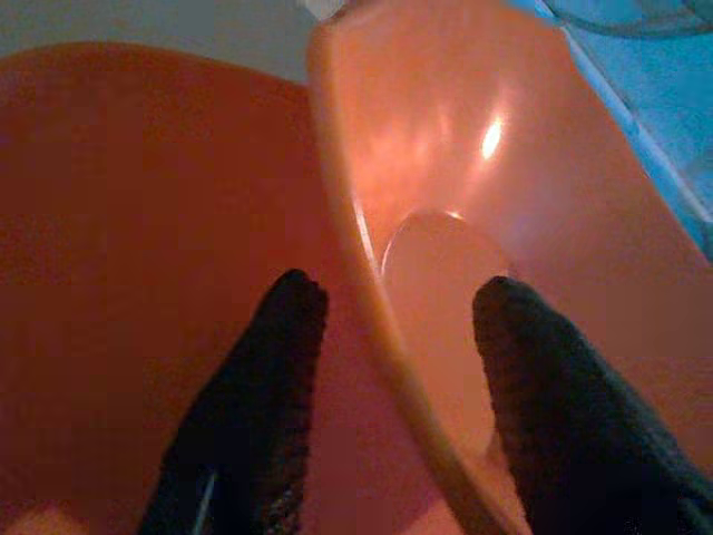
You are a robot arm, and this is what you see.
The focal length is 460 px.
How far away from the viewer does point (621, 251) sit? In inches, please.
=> 7.3 inches
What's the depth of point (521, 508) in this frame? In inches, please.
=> 2.8 inches
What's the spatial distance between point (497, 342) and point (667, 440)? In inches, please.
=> 1.2 inches
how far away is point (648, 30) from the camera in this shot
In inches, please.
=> 14.4 inches
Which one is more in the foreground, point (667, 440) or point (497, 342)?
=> point (667, 440)
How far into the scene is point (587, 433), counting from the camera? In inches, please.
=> 2.4 inches
